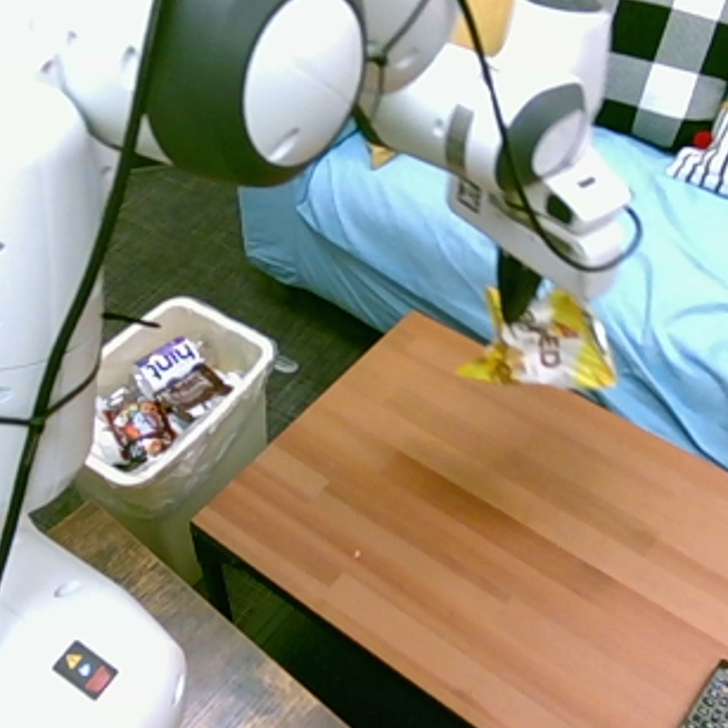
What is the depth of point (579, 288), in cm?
84.7
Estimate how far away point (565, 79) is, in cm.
72.2
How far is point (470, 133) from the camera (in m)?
0.711
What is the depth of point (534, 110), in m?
0.695
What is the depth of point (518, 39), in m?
0.722
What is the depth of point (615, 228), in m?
0.821
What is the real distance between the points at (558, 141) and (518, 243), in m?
0.180
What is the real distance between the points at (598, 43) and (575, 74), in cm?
3.4
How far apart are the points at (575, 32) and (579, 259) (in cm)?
19.9
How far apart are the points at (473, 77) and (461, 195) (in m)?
0.233
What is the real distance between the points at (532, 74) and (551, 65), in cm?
2.1
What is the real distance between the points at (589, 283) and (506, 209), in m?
0.116
